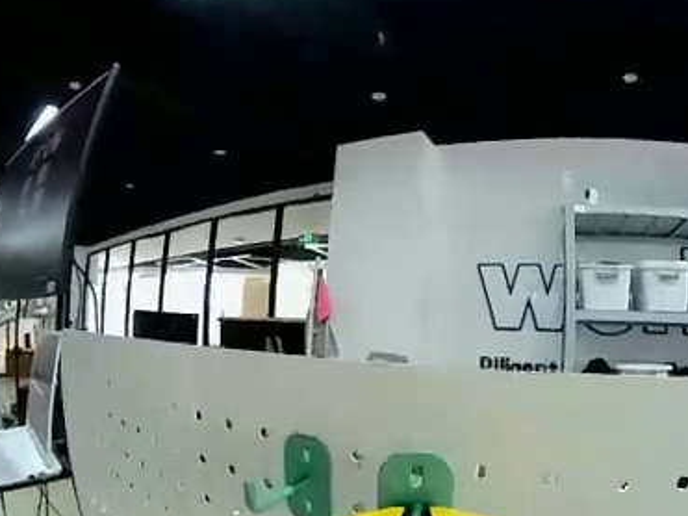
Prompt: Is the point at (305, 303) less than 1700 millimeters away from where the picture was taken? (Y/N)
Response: N.

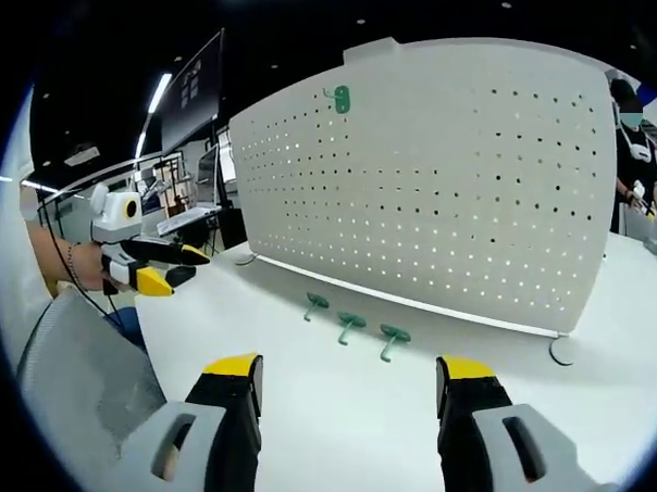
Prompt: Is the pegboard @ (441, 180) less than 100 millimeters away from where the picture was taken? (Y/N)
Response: N.

